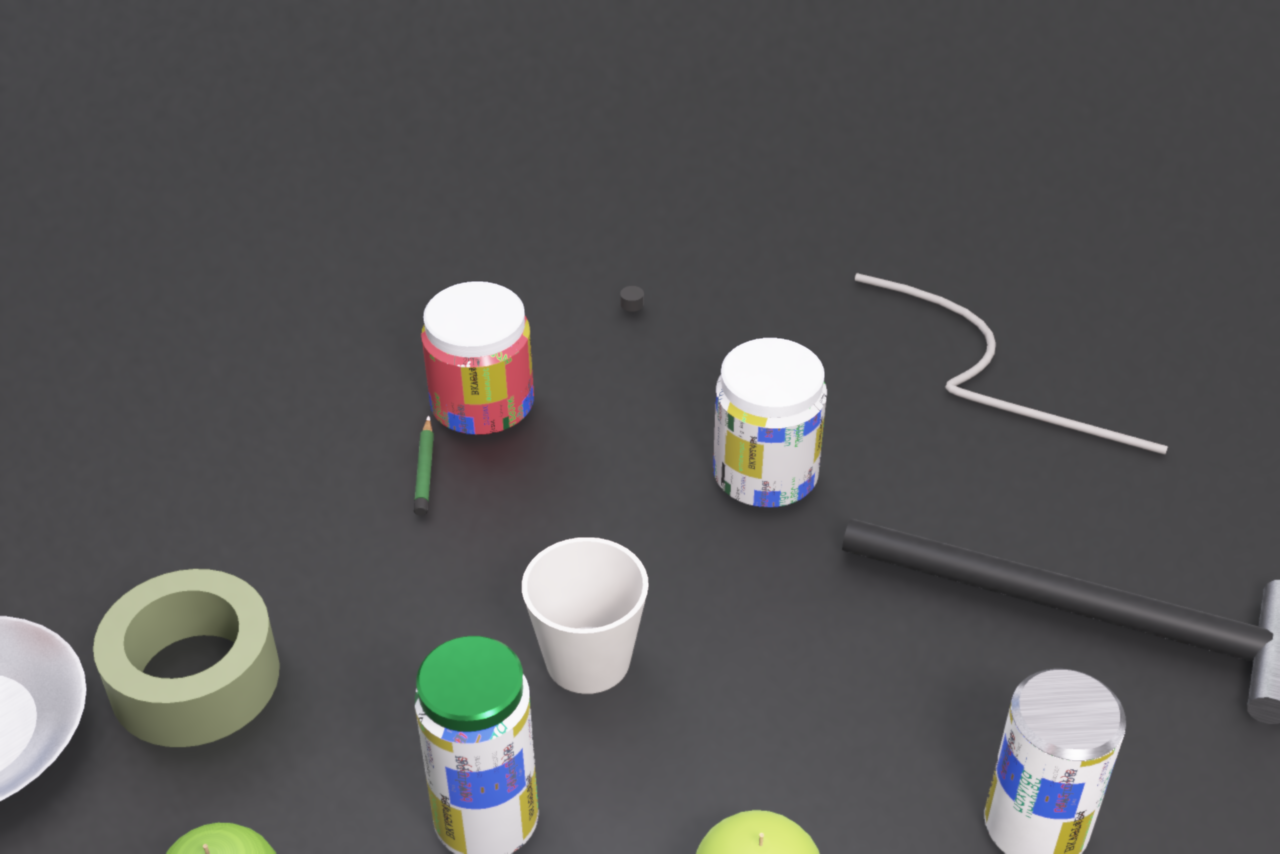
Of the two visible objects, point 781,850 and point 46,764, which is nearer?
point 781,850

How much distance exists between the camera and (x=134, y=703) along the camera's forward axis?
1.07 metres

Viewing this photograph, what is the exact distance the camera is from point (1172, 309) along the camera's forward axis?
142.5 cm

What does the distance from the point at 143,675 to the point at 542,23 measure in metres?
0.94

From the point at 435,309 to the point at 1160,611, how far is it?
57.8cm

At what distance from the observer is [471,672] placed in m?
0.95

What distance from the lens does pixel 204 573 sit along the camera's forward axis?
114.4 centimetres

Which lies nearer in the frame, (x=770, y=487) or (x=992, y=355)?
(x=770, y=487)

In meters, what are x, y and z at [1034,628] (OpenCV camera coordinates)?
(0.279, 0.142, 1.169)

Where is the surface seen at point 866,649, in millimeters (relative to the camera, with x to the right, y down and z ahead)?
(158, 155, 1155)

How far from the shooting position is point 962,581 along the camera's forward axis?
1188 mm

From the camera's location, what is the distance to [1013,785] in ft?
3.25

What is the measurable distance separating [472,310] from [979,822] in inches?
21.03

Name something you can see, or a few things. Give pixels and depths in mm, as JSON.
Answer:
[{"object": "cap", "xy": [632, 298], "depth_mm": 1418}, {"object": "jar", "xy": [477, 358], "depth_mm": 1258}]

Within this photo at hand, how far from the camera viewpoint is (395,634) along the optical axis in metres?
1.17

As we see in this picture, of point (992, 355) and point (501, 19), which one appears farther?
point (501, 19)

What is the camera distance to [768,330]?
140.6 cm

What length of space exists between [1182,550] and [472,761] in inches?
22.59
